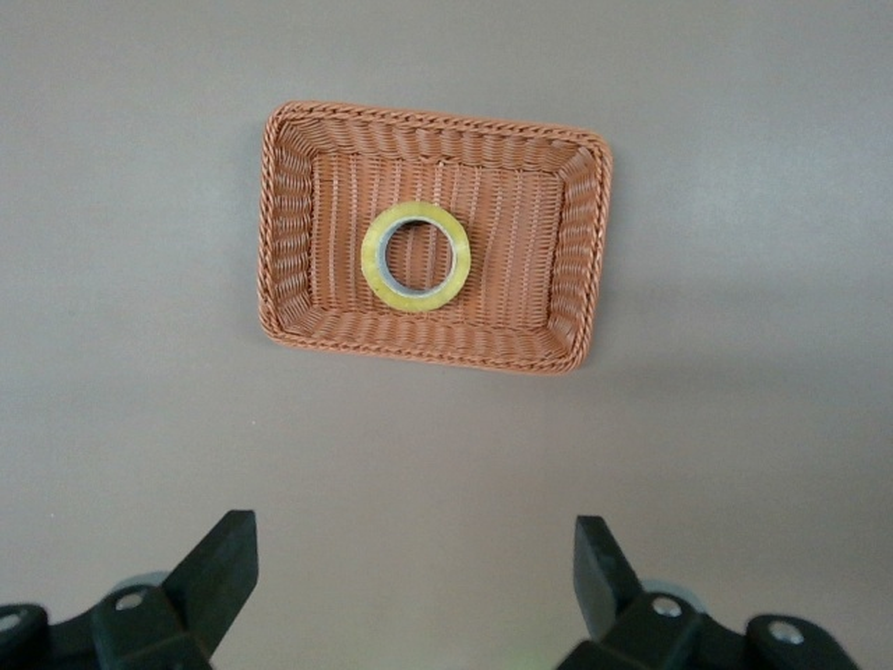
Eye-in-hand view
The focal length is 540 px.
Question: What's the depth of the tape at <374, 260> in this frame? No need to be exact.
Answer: 56 centimetres

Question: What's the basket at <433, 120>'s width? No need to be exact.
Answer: 25 centimetres

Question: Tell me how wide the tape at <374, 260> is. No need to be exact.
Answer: 11 centimetres

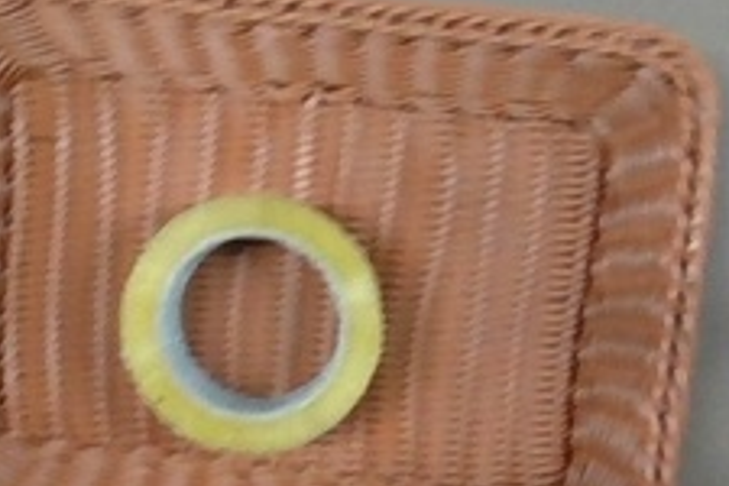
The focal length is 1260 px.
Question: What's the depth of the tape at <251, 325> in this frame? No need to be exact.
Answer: 60 centimetres

